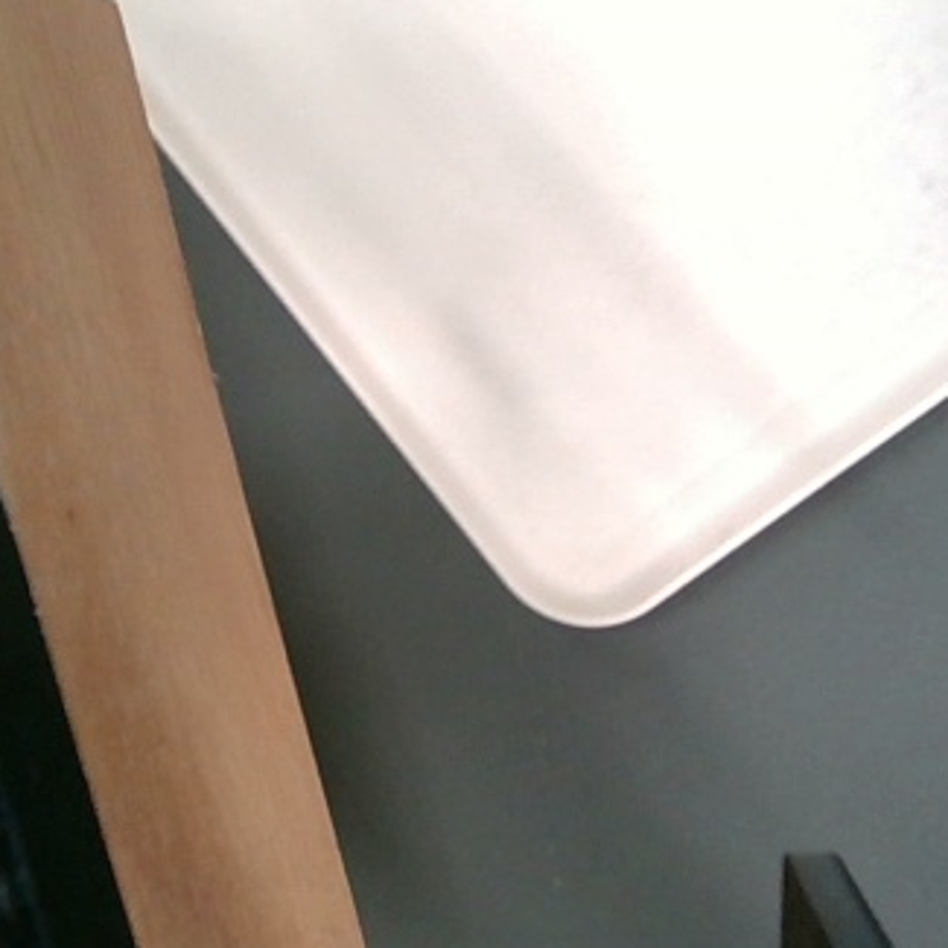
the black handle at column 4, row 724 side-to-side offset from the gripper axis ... 4.0 cm to the left
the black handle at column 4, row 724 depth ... 11.0 cm
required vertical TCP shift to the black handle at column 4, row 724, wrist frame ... 3.6 cm up
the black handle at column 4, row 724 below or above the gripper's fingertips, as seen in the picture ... above
